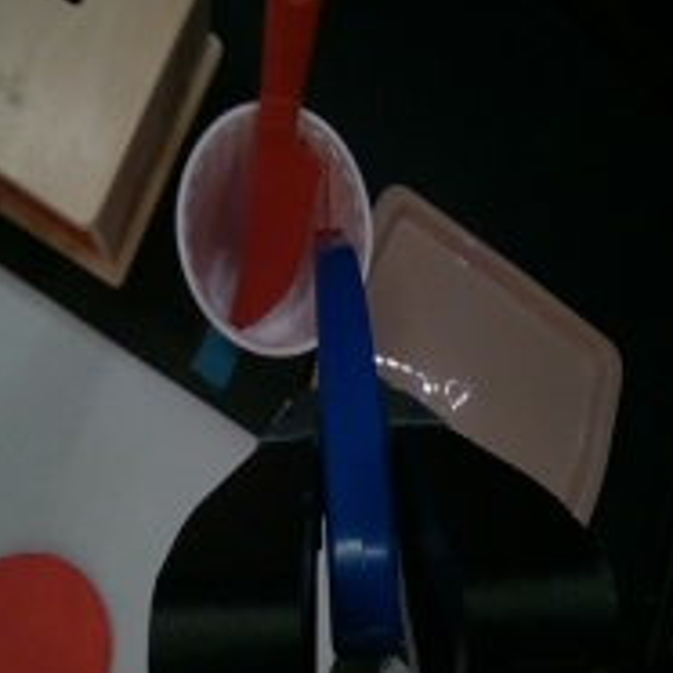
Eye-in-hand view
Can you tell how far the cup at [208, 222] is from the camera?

The depth is 0.327 metres.

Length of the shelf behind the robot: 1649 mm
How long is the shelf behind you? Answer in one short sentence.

The shelf behind me is 1649 mm long.

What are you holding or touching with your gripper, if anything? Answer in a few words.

A long blue handle

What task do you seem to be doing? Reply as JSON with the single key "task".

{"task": "putting a blue-handled object into a white cup or taking it out"}

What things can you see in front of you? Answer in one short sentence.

I can see a white cup, a red utensil, a blue-handled object, a pinkish tray, a wooden box, a white surface, a red round shape and a bit of blue tape.

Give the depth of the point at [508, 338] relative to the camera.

Close to 0.435 metres.

